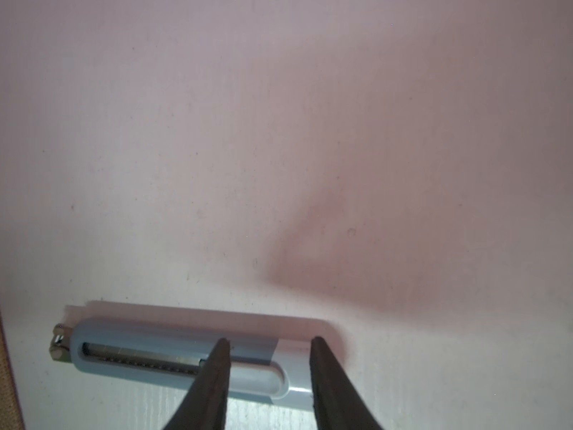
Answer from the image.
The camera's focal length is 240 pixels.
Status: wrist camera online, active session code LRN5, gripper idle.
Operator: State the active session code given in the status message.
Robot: The active session code is LRN5.
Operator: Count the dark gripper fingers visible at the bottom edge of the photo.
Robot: There are two dark gripper fingers.
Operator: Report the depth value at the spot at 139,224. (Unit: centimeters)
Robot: 13.0
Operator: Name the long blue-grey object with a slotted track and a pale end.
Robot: A retractable utility knife
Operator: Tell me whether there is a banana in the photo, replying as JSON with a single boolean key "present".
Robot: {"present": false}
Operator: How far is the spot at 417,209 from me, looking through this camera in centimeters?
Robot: 11.4
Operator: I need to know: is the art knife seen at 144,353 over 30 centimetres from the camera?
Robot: nope
